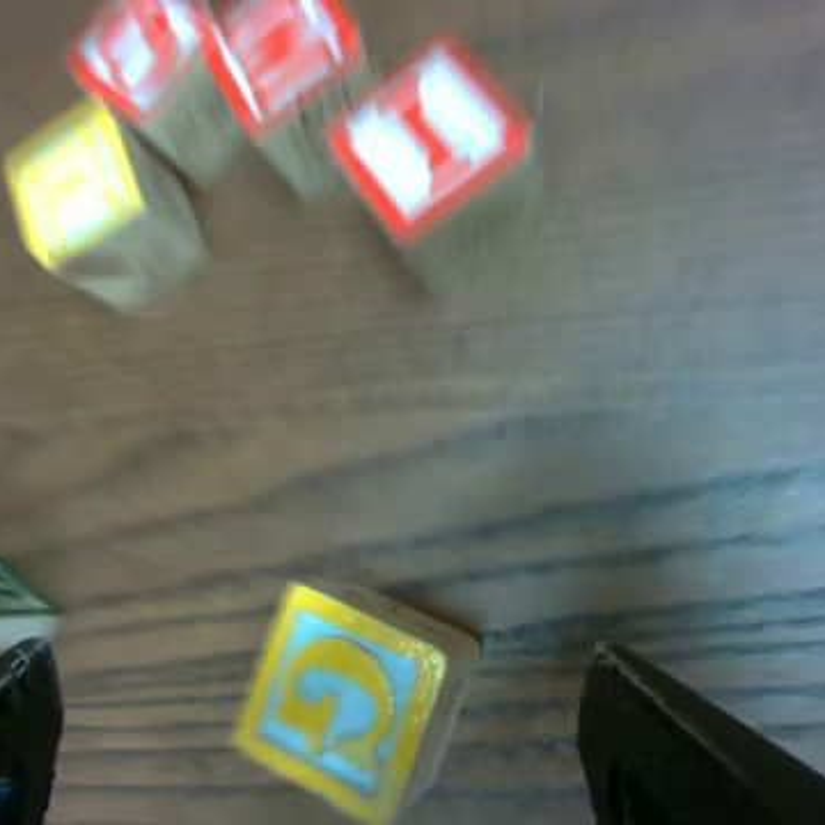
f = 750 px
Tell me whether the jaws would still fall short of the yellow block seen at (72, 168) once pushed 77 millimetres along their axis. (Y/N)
Y.

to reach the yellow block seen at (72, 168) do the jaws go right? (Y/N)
N.

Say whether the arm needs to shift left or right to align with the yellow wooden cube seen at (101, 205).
That's left.

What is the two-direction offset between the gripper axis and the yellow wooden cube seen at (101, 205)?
You'd move 4.8 centimetres to the left and 4.4 centimetres up.

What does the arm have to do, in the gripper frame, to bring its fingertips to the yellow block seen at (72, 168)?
The fingertips will meet the yellow block seen at (72, 168) after a gripper-frame move of 5.6 centimetres to the left, 5.1 centimetres up and 10.4 centimetres forward.

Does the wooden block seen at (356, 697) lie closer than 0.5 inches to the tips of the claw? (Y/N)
N.

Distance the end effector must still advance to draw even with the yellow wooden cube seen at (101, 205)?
9.5 centimetres from the fingertips.

